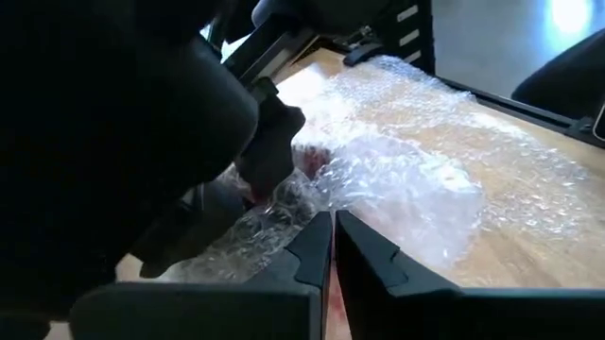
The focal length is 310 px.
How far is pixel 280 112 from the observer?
0.123 metres

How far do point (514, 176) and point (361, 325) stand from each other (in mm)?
209

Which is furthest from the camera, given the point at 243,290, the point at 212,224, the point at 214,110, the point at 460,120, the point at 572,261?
the point at 460,120

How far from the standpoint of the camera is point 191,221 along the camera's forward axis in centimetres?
11.2

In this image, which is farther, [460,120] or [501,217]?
[460,120]

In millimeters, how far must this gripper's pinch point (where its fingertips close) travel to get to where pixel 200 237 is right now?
52

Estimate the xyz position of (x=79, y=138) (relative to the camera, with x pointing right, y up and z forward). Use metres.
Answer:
(-0.036, 0.006, 0.049)

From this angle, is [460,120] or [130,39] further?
[460,120]

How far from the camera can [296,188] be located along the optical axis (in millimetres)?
137

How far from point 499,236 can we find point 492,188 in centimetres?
4.1

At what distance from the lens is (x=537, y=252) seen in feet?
0.596

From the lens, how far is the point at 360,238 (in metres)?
0.081

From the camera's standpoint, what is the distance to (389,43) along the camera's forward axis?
1.949ft

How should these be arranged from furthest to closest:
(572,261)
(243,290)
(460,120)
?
1. (460,120)
2. (572,261)
3. (243,290)

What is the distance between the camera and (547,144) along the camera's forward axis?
0.758ft

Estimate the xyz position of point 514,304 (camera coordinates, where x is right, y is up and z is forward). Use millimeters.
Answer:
(24, -15, 34)

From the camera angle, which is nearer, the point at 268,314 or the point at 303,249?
the point at 268,314

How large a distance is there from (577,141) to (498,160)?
54mm

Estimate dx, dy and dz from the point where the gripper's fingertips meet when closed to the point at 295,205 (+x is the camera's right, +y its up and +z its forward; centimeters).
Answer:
(-1.4, 0.5, 2.5)

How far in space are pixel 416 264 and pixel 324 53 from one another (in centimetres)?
48.2

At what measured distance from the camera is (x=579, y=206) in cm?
19.2

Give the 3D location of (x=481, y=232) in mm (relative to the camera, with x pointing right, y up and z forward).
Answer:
(117, -40, 202)

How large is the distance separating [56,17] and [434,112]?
1.009 ft

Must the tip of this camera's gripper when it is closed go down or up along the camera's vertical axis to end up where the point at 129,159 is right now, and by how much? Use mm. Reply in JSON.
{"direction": "up", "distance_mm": 22}

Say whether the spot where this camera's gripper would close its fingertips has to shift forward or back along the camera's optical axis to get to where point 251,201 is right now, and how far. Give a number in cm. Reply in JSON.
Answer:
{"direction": "forward", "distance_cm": 2.9}

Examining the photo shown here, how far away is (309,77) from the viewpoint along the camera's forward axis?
17.79 inches

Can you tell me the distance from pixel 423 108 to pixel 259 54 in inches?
9.54
